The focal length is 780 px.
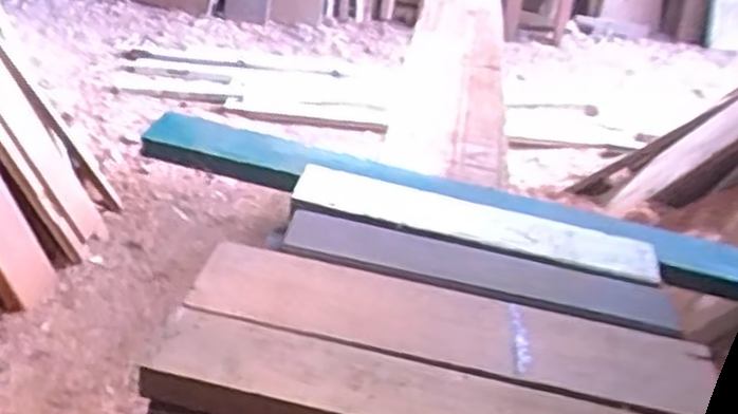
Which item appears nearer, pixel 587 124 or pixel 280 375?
pixel 280 375

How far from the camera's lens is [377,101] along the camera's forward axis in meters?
2.702

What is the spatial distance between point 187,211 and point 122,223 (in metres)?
0.195

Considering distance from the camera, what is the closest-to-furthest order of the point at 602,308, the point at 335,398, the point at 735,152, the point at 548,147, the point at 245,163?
the point at 335,398
the point at 602,308
the point at 245,163
the point at 735,152
the point at 548,147

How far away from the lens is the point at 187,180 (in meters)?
2.251

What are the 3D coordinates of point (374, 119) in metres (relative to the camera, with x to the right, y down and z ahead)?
(0.020, -0.298, 2.675)

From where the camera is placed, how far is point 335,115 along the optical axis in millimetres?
2722

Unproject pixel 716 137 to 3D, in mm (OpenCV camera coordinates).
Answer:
(859, -171, 1940)

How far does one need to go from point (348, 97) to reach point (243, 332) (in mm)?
2138

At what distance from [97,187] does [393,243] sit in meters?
1.493

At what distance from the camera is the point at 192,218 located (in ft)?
7.227

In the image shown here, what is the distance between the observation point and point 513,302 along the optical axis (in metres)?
0.789

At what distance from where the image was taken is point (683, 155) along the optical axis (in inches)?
79.90

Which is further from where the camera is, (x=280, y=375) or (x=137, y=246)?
(x=137, y=246)

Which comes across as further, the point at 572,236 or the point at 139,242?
the point at 139,242

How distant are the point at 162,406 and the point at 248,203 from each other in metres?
1.666

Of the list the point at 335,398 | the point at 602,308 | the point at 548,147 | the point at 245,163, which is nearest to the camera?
the point at 335,398

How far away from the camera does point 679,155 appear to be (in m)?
2.040

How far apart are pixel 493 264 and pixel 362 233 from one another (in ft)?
0.474

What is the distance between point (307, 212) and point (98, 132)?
173.1 centimetres

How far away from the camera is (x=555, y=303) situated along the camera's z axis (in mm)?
798

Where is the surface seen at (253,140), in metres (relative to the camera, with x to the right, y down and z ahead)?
(-0.155, -0.088, 1.049)

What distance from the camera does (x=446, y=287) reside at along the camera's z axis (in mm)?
793
